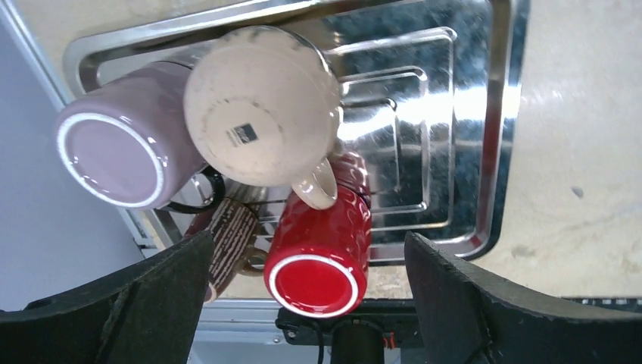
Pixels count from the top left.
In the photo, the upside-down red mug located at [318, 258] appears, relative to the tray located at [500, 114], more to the left.
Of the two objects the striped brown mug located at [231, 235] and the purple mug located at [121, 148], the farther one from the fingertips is the striped brown mug.
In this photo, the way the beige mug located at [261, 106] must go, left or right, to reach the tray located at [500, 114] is right.
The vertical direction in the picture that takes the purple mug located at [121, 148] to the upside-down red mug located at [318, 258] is down.
